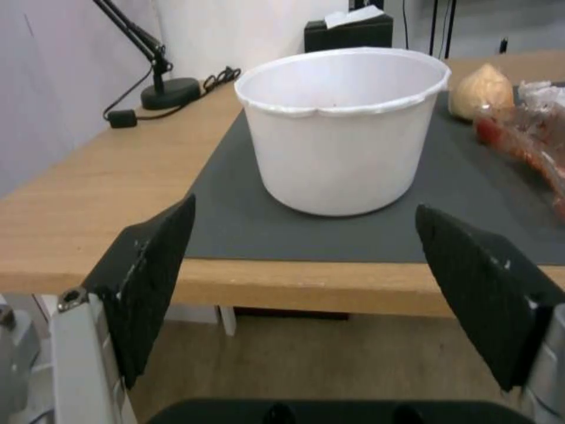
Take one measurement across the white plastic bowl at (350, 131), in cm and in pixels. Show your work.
True span ~ 17.2 cm
Endpoints: (253, 144), (430, 121)
Span in pixels = sqrt((430 - 253)**2 + (144 - 121)**2) = 178 px
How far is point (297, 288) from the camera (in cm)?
24.2
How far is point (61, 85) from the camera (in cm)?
89.4
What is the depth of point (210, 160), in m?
0.417
